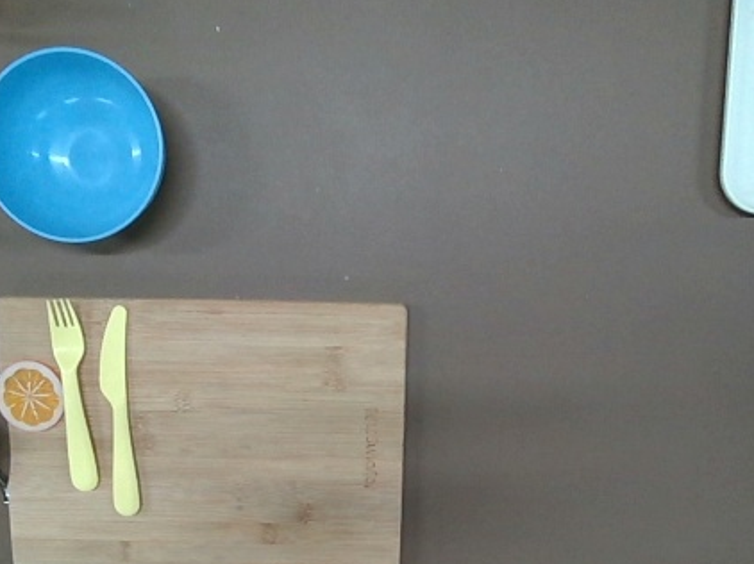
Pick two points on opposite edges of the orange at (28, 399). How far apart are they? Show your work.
True span ~ 5.5 cm
Opposite edges: (28, 361), (28, 429)
Span in pixels = 429 - 361 = 68 px
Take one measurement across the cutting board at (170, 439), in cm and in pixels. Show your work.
True span ~ 32.2 cm
Opposite edges: (9, 435), (402, 445)
Span in pixels = sqrt((402 - 9)**2 + (445 - 435)**2) = 393 px
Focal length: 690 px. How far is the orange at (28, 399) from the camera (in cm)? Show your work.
Depth = focal length * true span / span in pixels = 690 * 5.5 / 68 = 55.8 cm
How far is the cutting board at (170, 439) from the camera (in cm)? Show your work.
Depth = focal length * true span / span in pixels = 690 * 32.2 / 393 = 56.5 cm
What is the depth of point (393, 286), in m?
0.557
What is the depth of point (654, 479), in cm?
58.0
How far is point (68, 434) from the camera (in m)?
0.560
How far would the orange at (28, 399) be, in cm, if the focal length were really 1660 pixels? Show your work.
Depth = focal length * true span / span in pixels = 1660 * 5.5 / 68 = 134.3 cm
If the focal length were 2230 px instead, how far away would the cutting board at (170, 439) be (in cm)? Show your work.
Depth = focal length * true span / span in pixels = 2230 * 32.2 / 393 = 182.7 cm
